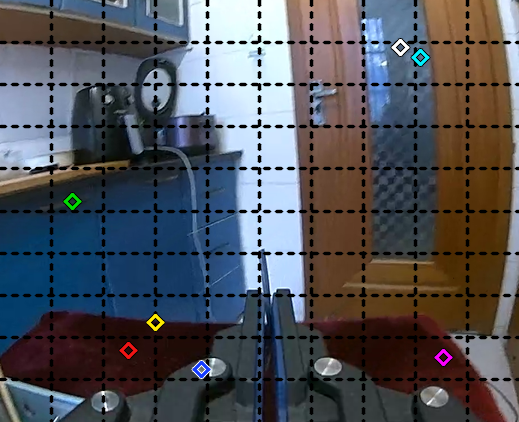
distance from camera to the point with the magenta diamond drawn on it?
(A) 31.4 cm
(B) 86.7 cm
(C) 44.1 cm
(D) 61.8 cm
(A)
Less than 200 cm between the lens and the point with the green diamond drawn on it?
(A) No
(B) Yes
(B)
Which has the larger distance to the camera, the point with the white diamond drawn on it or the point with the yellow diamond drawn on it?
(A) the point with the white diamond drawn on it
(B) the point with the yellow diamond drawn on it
(A)
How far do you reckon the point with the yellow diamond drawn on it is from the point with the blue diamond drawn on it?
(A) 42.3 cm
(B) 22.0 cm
(A)
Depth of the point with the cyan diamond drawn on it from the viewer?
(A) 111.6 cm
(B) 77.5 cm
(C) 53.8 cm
(A)
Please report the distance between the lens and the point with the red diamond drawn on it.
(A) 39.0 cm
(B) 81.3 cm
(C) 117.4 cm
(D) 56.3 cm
(A)
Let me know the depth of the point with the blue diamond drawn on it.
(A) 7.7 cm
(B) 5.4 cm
(A)
